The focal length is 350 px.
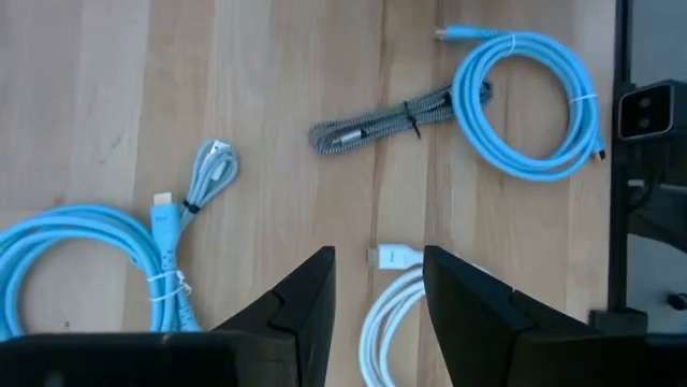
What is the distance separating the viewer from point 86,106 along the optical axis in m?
0.26

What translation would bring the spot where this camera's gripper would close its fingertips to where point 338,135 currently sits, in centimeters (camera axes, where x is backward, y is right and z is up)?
(-16.4, -1.6, 6.7)

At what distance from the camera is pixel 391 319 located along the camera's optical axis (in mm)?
277

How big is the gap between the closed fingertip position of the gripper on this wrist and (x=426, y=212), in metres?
0.20

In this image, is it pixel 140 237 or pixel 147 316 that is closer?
pixel 140 237

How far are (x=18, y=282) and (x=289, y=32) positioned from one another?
10.76 inches

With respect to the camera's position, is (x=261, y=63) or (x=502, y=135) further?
(x=502, y=135)

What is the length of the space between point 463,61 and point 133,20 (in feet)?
0.87

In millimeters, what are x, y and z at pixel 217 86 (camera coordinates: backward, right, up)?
(-279, -104, 89)

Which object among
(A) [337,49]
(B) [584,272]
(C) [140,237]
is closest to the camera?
(C) [140,237]

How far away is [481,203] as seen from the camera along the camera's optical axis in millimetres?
309

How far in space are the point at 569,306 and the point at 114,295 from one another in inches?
15.27

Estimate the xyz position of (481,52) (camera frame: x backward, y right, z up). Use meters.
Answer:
(-0.288, 0.112, 0.120)

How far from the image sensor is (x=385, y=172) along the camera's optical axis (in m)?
0.30

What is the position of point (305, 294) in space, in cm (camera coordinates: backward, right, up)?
(-7.3, -0.9, -2.0)

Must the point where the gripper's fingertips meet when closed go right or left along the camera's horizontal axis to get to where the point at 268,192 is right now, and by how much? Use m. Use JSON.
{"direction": "left", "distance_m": 0.073}

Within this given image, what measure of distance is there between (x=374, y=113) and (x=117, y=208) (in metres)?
0.21

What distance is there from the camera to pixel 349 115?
0.966ft

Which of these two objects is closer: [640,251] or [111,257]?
[111,257]

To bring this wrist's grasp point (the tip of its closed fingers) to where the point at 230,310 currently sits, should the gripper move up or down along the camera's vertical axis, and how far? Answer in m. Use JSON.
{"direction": "down", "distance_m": 0.070}

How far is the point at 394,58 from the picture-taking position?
302mm

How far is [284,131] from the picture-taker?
0.29 m

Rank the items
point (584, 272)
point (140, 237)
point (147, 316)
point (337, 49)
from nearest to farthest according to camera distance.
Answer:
1. point (140, 237)
2. point (147, 316)
3. point (337, 49)
4. point (584, 272)

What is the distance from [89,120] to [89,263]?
109 millimetres

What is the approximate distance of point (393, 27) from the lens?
11.95 inches

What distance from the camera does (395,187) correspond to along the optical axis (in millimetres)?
298
